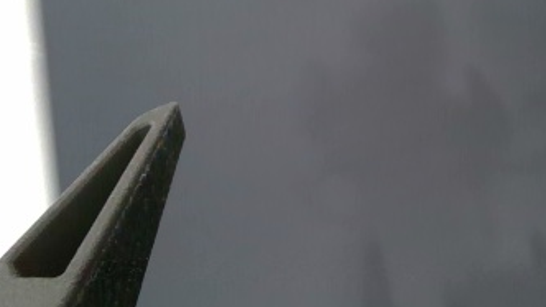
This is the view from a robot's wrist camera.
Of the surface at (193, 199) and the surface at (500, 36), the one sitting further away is the surface at (193, 199).
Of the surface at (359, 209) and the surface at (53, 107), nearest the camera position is the surface at (359, 209).
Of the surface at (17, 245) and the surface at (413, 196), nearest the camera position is the surface at (17, 245).
